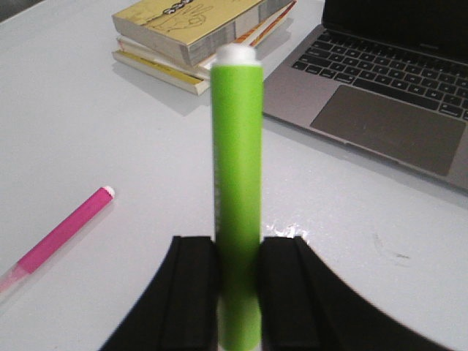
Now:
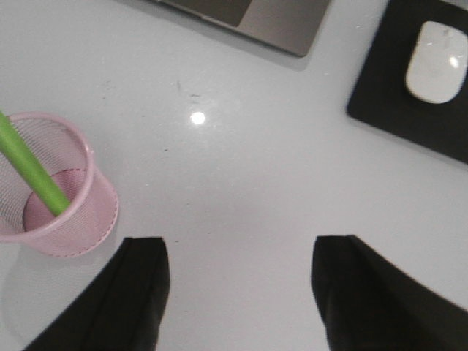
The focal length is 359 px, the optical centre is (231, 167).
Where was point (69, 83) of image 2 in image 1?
hidden
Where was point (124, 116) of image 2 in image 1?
hidden
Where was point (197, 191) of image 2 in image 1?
out of view
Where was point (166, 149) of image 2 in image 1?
hidden
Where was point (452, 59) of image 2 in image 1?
out of view
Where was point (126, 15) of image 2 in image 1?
[311, 152]
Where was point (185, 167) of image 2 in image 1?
out of view
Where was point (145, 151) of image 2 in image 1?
hidden
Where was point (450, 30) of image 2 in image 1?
out of view
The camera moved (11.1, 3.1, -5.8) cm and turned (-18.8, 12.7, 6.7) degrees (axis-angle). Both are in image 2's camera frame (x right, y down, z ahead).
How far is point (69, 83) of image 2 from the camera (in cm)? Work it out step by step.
In image 1: hidden, so can't triangulate
Depth by eye ~ 37.7 cm
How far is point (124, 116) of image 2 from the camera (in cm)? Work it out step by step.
In image 1: hidden, so can't triangulate
Depth by eye ~ 36.8 cm
